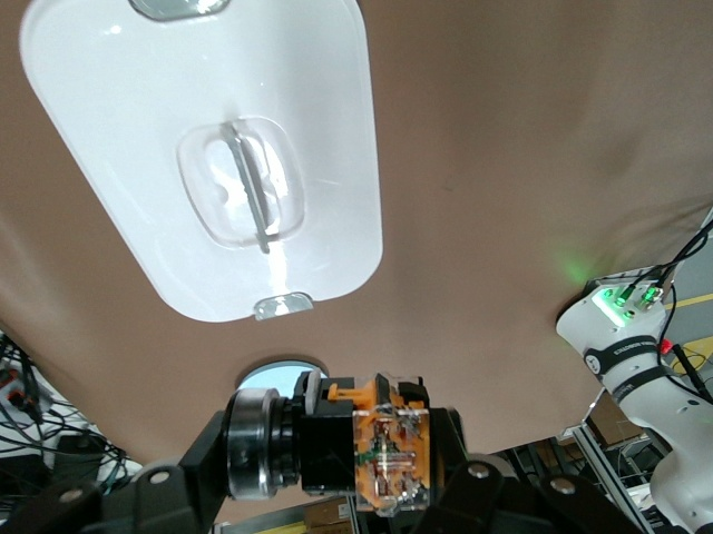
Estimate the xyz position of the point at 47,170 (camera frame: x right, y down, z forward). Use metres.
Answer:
(-0.352, -0.111, 0.482)

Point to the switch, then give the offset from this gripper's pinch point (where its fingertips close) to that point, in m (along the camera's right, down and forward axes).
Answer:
(384,457), offset (0.019, -0.001, -0.031)

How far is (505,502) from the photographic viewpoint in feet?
0.343

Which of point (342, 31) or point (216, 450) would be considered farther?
point (342, 31)

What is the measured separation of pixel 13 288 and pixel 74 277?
7.9 cm

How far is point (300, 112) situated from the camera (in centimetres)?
34.7

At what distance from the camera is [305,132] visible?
360mm

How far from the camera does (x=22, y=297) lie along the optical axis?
0.590 metres

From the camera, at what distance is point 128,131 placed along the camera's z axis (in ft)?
1.079

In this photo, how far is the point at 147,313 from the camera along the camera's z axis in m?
0.658

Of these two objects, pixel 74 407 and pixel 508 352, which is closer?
pixel 74 407

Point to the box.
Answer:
(135, 166)

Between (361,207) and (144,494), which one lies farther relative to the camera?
(361,207)

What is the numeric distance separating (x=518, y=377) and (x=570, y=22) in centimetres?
81.6

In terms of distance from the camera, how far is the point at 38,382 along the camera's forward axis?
2.338 ft

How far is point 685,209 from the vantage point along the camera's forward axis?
767 mm

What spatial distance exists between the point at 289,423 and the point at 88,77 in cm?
29.4

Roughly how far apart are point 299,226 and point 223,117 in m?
0.125

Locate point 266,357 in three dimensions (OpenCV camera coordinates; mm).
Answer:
(-170, 164, 796)
